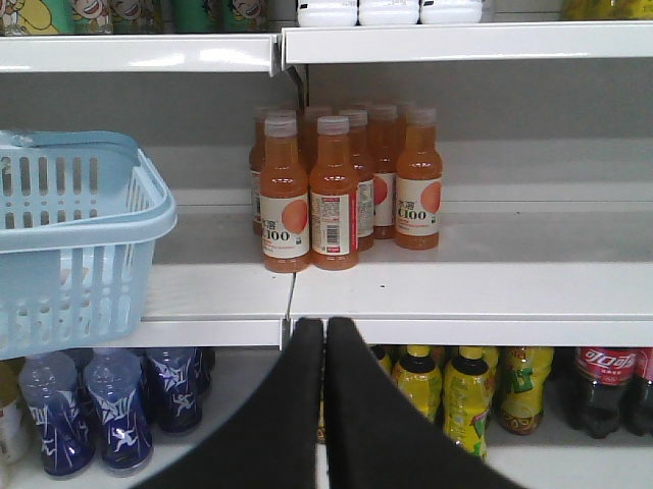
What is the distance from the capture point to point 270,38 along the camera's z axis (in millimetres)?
447

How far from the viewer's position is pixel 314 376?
8.9 cm

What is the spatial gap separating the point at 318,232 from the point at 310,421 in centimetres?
58.0

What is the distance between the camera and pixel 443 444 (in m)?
0.069

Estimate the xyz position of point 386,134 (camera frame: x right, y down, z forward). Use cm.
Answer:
(8.8, -13.5, 72.0)

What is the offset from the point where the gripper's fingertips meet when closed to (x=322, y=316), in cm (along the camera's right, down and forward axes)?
(-0.2, 6.8, 44.5)

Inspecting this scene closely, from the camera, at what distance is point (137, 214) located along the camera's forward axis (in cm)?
41.2

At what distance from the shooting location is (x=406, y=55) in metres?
0.447

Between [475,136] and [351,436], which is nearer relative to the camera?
[351,436]

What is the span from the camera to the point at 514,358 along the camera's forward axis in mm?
739

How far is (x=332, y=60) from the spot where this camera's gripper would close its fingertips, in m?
0.377

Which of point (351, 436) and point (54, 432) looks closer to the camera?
point (351, 436)

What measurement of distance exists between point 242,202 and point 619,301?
1.895ft

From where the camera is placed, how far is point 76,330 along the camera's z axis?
1.571 ft

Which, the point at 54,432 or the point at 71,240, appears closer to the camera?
the point at 71,240

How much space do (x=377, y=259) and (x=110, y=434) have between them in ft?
1.442

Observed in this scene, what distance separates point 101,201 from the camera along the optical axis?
634 mm

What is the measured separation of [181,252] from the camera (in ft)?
2.400

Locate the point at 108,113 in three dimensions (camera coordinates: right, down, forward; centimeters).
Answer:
(-35.3, -19.0, 83.0)

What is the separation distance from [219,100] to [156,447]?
21.66 inches

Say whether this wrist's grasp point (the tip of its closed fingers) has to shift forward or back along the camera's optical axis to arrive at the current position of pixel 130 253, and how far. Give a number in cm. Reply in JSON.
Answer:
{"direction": "forward", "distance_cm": 33.1}

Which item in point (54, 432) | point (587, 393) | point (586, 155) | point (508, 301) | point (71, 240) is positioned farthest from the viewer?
point (586, 155)

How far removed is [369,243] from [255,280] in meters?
0.182

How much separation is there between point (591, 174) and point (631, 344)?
1.236 feet

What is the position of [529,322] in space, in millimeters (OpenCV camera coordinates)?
(222, 101, 549)

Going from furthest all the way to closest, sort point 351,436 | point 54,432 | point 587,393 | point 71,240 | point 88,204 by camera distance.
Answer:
point 587,393
point 54,432
point 88,204
point 71,240
point 351,436

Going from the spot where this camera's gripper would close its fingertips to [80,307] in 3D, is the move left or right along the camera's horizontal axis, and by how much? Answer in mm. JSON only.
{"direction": "left", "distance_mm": 223}
